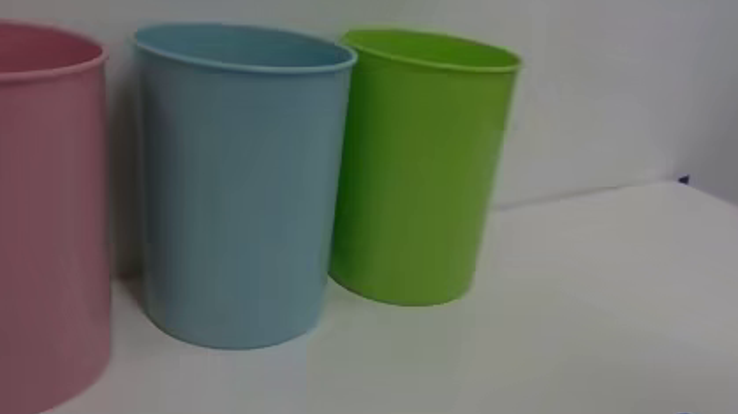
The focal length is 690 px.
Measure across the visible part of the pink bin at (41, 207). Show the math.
Physical size ~ 25.3 cm
Opposite edges: (53, 29), (53, 406)
Size in the image = 406 - 29 = 377 px
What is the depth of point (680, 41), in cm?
92.3
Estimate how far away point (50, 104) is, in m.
0.378
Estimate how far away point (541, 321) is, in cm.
64.8
